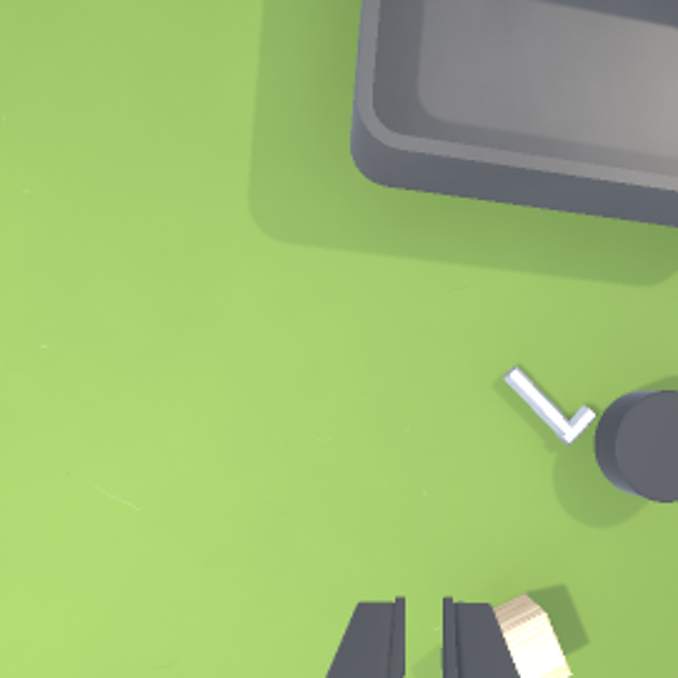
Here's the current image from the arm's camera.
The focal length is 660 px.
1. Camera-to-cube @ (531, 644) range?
approx. 266mm
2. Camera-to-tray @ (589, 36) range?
approx. 318mm
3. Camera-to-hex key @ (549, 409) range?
approx. 298mm
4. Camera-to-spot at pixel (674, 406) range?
approx. 283mm
